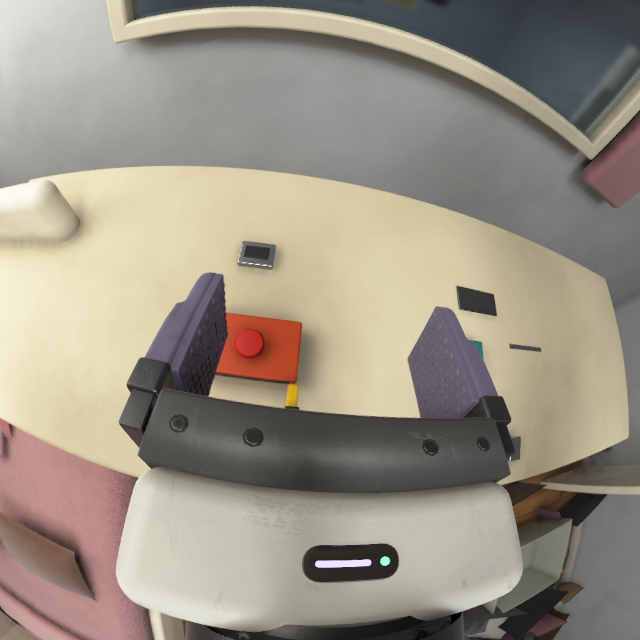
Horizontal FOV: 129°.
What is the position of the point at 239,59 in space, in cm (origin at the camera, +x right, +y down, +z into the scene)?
(-19.8, -64.2, 47.2)

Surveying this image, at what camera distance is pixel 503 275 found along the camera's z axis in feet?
1.583

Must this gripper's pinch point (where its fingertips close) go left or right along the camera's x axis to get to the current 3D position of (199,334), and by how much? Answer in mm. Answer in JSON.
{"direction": "left", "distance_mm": 44}

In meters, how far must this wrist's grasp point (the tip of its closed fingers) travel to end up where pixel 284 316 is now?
0.254

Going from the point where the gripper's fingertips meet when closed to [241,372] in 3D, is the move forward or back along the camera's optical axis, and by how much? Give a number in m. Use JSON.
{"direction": "forward", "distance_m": 0.185}

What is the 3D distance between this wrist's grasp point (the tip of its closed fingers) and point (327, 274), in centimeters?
28.8

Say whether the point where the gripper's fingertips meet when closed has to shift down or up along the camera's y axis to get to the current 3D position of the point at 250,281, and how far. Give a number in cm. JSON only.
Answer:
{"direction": "up", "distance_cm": 5.5}

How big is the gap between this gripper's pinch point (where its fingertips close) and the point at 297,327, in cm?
21.6

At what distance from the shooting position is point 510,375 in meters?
0.411

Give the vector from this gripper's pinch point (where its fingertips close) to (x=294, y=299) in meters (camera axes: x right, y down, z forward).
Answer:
(-0.038, -0.029, 0.259)

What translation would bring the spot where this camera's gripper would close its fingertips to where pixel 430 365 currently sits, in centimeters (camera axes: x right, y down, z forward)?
(4.7, 2.0, -1.1)

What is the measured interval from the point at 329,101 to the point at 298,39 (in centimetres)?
19.9

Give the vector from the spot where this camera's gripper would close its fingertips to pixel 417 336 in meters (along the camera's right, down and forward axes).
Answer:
(0.141, 0.024, 0.272)

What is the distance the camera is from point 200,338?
0.093 m

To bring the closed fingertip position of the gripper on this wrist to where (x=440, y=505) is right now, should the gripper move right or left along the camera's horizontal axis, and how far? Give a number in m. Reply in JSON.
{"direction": "right", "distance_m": 0.024}

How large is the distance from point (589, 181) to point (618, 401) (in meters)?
0.673

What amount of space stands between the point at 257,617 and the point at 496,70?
0.833m

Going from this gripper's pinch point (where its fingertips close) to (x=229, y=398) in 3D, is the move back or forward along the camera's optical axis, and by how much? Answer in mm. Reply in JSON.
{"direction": "forward", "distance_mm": 201}

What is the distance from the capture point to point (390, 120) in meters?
0.636

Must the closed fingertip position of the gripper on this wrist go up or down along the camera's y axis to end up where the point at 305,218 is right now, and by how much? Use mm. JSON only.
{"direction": "up", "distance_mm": 165}
